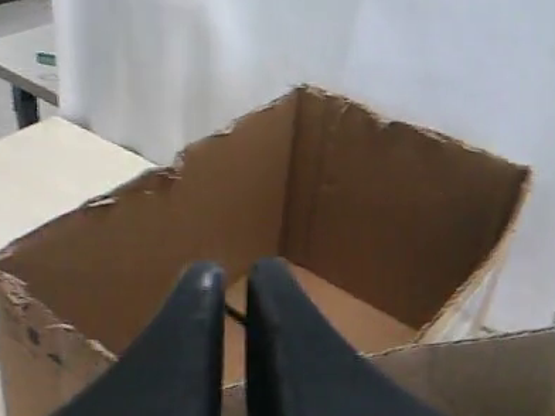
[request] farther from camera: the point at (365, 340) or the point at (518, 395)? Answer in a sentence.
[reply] Comparing the point at (365, 340) with the point at (518, 395), the object at greater depth is the point at (365, 340).
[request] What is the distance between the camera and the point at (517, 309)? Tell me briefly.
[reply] The depth of the point at (517, 309) is 63.5 cm.
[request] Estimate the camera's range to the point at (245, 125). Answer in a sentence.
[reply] The estimated depth of the point at (245, 125) from the camera is 59.6 cm.
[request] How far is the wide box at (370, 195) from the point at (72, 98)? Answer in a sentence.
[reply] The wide box at (370, 195) and the point at (72, 98) sit about 51.9 cm from each other.
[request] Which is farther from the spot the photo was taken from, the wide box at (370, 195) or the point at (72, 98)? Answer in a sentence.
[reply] Between the point at (72, 98) and the wide box at (370, 195), the one that lies farther from the camera is the point at (72, 98).
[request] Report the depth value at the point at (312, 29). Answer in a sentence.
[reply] The point at (312, 29) has a depth from the camera of 64.6 cm.
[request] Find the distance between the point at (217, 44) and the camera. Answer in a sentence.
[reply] Judging by eye, the point at (217, 44) is 73.6 cm from the camera.
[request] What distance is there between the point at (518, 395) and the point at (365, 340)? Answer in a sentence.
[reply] The distance from the point at (518, 395) to the point at (365, 340) is 32.3 cm.
